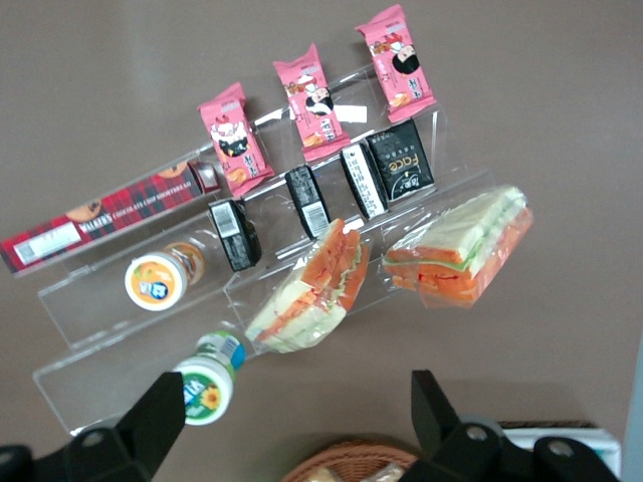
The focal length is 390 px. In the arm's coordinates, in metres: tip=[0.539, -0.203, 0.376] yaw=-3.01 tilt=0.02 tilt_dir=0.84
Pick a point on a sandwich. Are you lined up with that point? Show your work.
Sandwich: at (311, 301)
Spot straight below the gripper: (316, 286)
Error right in the image ~ -0.003 m
Error up in the image ~ -0.011 m
Image right, in the arm's axes = (cos(yaw), sin(yaw)) = (cos(-3.01), sin(-3.01)) = (-0.991, -0.131)
Image up, in the arm's axes = (-sin(yaw), cos(yaw)) = (0.131, -0.991)
Move = error right * image right + error up * image up = -0.003 * (-0.991, -0.131) + (-0.011) * (0.131, -0.991) = (0.002, 0.011) m
New position = tip + move = (0.539, -0.203) + (0.002, 0.011) = (0.541, -0.192) m
Length of the move = sqrt(0.002**2 + 0.011**2) = 0.011 m
Lined up (within 0.02 m)? 0.011 < 0.02, so yes
